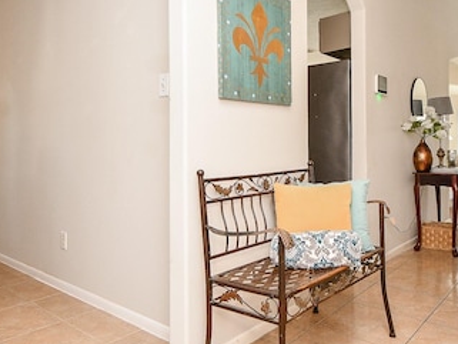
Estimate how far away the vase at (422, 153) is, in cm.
383.0
